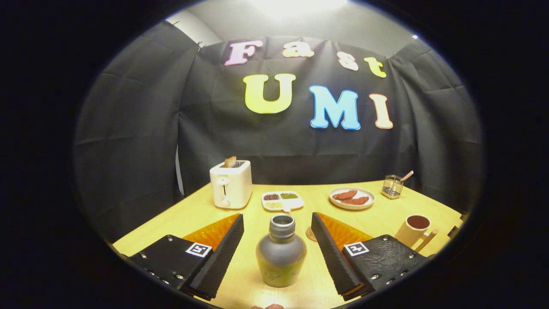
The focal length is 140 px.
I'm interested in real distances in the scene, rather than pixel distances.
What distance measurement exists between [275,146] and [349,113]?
499mm

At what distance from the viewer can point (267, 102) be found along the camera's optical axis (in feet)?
2.285

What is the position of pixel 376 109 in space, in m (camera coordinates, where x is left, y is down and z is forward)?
(-0.652, -0.384, 0.706)

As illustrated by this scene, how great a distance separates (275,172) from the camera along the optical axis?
0.736m

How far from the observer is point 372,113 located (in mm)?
710

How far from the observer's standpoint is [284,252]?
0.117 m

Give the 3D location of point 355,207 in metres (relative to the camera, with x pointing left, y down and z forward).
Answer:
(-0.248, 0.175, 0.381)

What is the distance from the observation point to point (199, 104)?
698 millimetres

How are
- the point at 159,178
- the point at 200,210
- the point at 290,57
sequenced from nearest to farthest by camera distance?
the point at 200,210, the point at 159,178, the point at 290,57

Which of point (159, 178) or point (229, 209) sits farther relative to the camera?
point (159, 178)

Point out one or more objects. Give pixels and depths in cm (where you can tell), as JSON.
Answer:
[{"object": "grey bottle", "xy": [281, 252], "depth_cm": 11.7}, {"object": "yellow table", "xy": [377, 214], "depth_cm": 33.1}, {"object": "divided white dish", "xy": [282, 200], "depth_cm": 48.4}, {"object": "white toaster", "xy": [231, 183], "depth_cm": 39.8}, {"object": "plate", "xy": [352, 197], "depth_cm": 46.3}, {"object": "cream cup", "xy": [415, 228]}]

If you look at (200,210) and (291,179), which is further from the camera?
(291,179)

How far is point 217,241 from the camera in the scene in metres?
0.080

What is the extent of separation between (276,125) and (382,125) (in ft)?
2.309

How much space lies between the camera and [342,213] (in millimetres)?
382

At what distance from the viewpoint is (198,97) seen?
69.3 cm

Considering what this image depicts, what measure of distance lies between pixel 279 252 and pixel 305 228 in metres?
0.241

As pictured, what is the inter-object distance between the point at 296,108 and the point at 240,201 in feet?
1.928
